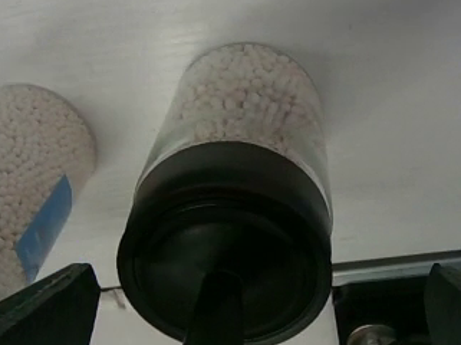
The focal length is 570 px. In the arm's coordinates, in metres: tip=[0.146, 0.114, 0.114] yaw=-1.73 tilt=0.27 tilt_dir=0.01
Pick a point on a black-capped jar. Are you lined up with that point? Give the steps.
Black-capped jar: pixel (236, 216)
Spot straight below the gripper: (258, 276)
Error right in the image ≈ -0.005 m
Error up in the image ≈ 0.015 m
Image right, in the arm's axes = (cos(yaw), sin(yaw)) = (cos(-1.73), sin(-1.73)) = (-0.159, -0.987)
Image up, in the arm's axes = (-sin(yaw), cos(yaw)) = (0.987, -0.159)
Move = error right * image right + error up * image up = -0.005 * (-0.159, -0.987) + 0.015 * (0.987, -0.159) = (0.016, 0.003) m
New position = tip + move = (0.146, 0.114) + (0.016, 0.003) = (0.162, 0.117) m
Length of the move = sqrt(0.016^2 + 0.003^2) = 0.016 m
Lined up (within 0.02 m)? 0.016 < 0.02, so yes
